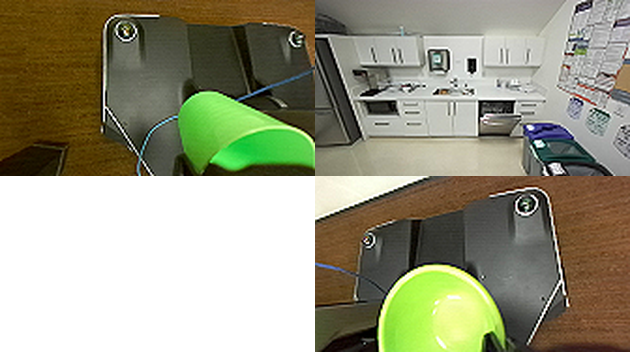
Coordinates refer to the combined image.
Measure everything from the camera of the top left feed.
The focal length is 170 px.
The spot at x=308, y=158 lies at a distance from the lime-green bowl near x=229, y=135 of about 59 millimetres.
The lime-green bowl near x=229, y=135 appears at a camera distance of 104 millimetres.
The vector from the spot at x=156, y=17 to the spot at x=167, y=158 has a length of 367 millimetres.
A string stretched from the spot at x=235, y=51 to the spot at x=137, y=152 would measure 425 millimetres.
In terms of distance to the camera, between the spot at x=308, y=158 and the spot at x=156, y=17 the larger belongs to the spot at x=156, y=17.
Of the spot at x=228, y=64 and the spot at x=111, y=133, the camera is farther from the spot at x=228, y=64.
